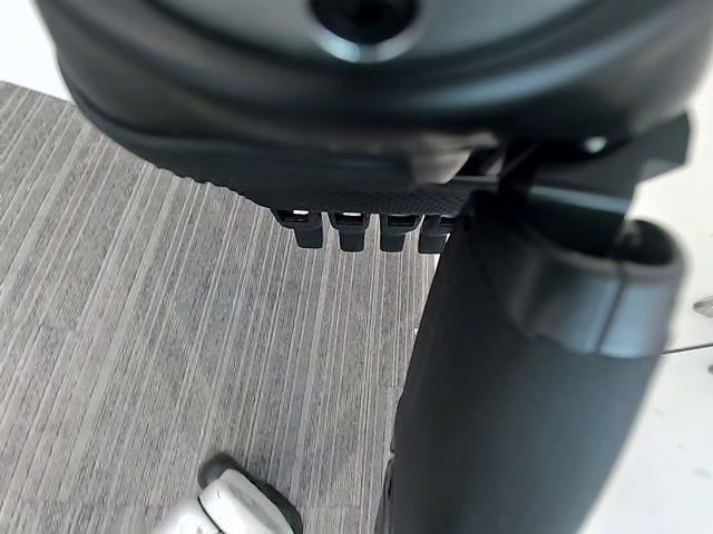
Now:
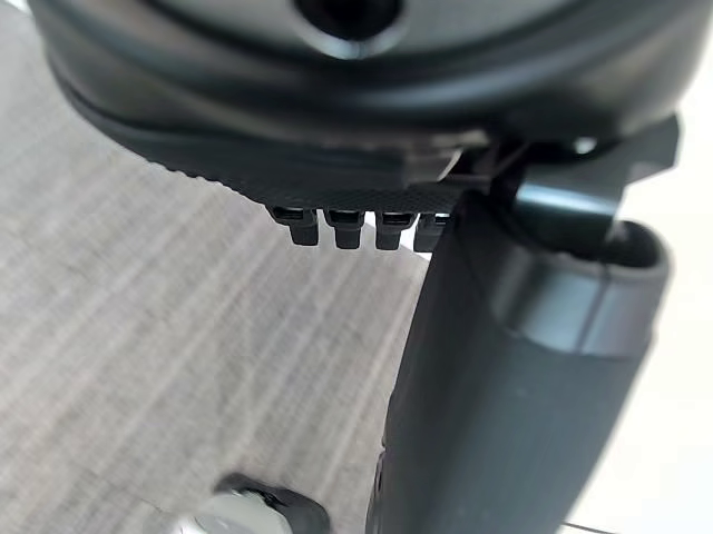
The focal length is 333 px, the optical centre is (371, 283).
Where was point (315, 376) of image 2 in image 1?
[264, 332]
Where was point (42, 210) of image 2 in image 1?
out of view
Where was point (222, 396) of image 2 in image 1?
[171, 382]
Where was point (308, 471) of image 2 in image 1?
[285, 417]
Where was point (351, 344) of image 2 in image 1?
[289, 291]
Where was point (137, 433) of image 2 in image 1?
[90, 448]
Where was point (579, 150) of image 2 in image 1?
moved
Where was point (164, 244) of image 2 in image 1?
[30, 240]
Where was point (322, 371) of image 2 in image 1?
[269, 325]
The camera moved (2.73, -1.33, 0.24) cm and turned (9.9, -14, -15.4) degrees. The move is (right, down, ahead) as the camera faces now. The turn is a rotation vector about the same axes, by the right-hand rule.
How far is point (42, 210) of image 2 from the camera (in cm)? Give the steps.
In image 1: out of view, so can't triangulate
Estimated depth ≈ 61.1 cm
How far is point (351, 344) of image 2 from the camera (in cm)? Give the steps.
In image 1: (289, 291)
Lens distortion: small
Corrected for the turn = (289, 291) rotated by (-9.9, 14, 15.4) degrees = (364, 337)
Disparity in x = 364 - 351 = 13 px
Pixels from centre = 364 - 371 = -7 px
Depth = (focal length · move right - pixels from centre · move ahead) / disparity = (333 · 2.73 - (-7) · 0.24) / 13 = (909.09 - (-1.68)) / 13 = 910.77 / 13 = 70.1 cm
